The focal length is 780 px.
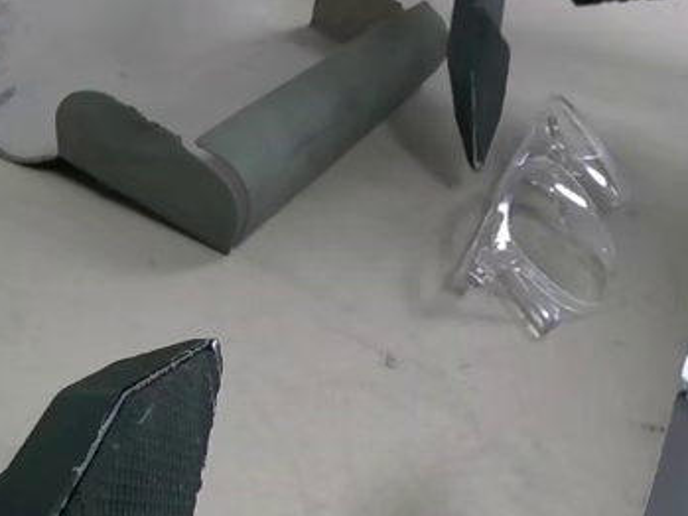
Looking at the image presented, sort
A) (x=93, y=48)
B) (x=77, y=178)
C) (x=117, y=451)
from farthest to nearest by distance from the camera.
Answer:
1. (x=93, y=48)
2. (x=77, y=178)
3. (x=117, y=451)

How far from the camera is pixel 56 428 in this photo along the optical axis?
2.91 inches

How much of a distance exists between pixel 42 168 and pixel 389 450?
0.414ft

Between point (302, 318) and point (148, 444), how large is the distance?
4.36 inches

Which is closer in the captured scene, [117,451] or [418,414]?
[117,451]

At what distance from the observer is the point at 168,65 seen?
28.0cm

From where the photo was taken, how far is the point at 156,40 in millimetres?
283

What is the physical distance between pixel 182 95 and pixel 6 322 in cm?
11.4

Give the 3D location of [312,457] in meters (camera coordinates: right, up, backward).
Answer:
(-0.006, -0.040, -0.156)

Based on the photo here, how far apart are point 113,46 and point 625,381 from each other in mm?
192

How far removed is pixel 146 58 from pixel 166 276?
11.2cm

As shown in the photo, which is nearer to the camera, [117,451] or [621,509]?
[117,451]

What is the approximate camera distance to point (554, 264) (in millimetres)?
230

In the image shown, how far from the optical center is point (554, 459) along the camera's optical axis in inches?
6.57

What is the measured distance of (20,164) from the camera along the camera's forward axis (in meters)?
0.220

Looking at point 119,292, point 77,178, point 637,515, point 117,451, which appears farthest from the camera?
point 77,178

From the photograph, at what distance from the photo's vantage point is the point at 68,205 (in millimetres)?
210

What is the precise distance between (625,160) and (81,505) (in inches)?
10.60

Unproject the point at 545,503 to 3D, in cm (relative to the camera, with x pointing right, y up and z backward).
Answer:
(4.2, -5.1, -15.7)

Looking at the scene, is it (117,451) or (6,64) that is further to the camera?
(6,64)

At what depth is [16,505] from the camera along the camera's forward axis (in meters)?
0.064

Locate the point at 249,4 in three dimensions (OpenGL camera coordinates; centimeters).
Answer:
(-4.0, 10.9, -34.5)

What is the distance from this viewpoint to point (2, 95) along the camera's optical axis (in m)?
0.229
